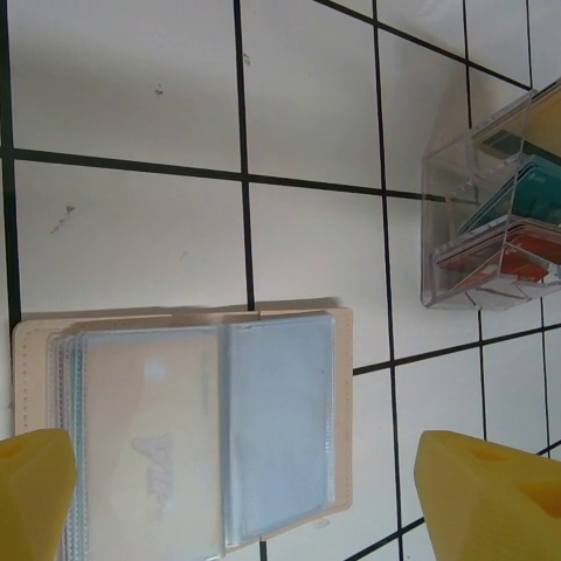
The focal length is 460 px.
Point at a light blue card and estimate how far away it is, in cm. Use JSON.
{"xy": [276, 421], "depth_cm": 20.7}
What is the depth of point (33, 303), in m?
0.16
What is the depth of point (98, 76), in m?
0.17
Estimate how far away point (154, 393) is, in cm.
17.8
